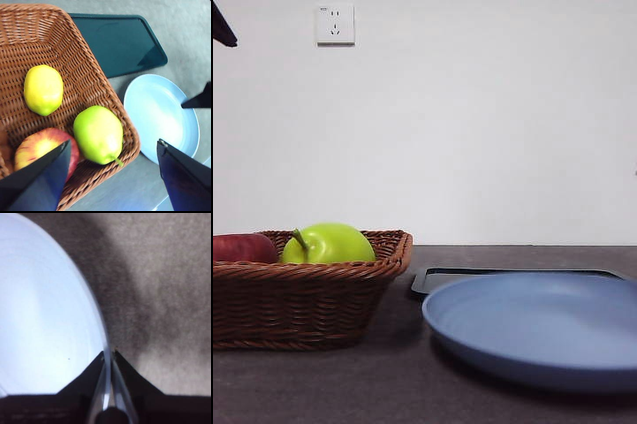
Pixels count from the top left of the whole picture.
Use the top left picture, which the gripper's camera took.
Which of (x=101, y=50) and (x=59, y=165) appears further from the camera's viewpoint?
(x=101, y=50)

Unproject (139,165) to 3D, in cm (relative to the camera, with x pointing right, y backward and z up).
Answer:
(6.3, -36.9, -11.1)

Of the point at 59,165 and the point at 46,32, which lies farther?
the point at 46,32

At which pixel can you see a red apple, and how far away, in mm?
(43,147), 231 mm

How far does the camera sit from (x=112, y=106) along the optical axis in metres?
0.331

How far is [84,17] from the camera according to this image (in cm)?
45.7

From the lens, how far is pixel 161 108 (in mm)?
457

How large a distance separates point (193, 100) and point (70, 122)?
29.0 centimetres

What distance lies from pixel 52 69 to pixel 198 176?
27.0cm

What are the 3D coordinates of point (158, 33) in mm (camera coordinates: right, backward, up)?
(154, -582, 213)

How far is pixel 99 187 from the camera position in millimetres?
79

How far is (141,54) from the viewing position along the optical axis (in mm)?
502

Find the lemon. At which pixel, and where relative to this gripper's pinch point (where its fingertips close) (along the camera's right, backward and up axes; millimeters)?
(44, 90), offset (-90, -147, 48)

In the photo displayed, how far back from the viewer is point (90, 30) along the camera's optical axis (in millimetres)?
452

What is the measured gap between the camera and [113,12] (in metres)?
0.521

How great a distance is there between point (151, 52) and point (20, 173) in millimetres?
503

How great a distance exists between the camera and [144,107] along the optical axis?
436 millimetres

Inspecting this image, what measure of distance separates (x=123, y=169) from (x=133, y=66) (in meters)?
0.403

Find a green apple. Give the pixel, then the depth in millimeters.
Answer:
[98,134], 267 millimeters

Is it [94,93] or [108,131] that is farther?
[94,93]
